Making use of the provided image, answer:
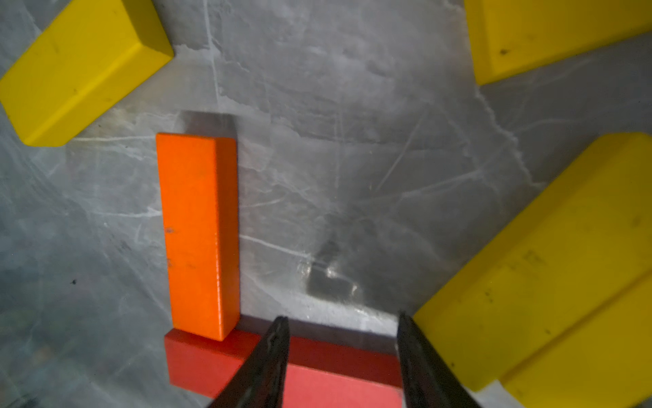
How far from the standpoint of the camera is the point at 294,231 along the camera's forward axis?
0.106m

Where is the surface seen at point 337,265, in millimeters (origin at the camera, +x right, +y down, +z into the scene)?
(1, 28, 104)

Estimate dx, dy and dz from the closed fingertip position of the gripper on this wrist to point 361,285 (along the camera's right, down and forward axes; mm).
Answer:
(12, -14, 8)

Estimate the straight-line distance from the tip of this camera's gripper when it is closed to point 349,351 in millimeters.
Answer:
23

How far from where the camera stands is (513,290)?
77 millimetres

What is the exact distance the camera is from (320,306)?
0.363ft

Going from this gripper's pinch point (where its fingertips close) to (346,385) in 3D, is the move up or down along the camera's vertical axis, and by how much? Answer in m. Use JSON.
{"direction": "down", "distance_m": 0.025}

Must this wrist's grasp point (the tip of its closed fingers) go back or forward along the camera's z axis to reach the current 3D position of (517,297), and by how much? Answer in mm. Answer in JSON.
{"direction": "back", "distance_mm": 18}

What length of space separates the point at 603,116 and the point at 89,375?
31.3 centimetres

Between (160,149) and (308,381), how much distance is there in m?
0.115

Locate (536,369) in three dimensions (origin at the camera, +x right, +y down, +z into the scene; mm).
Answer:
(71, 56, 81)

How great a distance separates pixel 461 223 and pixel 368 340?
66mm

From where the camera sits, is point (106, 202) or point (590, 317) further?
point (106, 202)

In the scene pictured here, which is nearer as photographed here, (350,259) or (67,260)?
(350,259)

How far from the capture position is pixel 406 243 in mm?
96

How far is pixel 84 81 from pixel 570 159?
0.626 feet

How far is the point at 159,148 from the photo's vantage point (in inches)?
3.77

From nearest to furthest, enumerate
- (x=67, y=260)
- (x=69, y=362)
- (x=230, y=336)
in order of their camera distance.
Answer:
1. (x=230, y=336)
2. (x=67, y=260)
3. (x=69, y=362)

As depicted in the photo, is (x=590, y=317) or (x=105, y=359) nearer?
(x=590, y=317)

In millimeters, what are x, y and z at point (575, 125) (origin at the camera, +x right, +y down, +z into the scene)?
(79, -23, 75)

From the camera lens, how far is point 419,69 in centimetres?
8.2

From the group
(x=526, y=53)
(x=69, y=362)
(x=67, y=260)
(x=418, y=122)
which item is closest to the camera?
(x=526, y=53)

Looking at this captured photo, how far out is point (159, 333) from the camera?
5.50 inches

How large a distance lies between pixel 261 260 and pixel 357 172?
6.2 cm

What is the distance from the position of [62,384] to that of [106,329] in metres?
0.080

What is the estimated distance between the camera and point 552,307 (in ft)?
0.247

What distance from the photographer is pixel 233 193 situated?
10.4 cm
